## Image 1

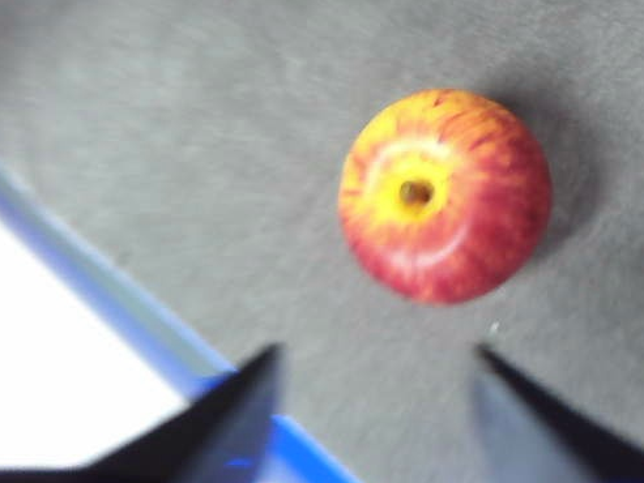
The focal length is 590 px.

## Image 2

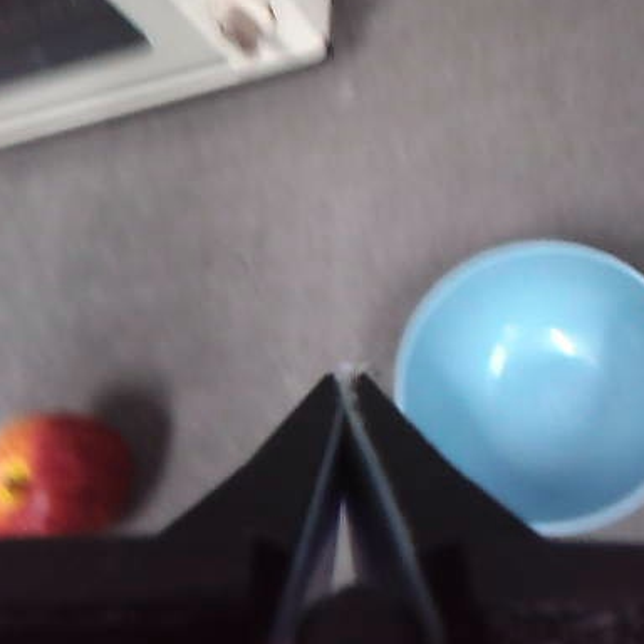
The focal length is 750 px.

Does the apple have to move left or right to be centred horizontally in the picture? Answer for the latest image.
Right.
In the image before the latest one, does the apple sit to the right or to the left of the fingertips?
Right.
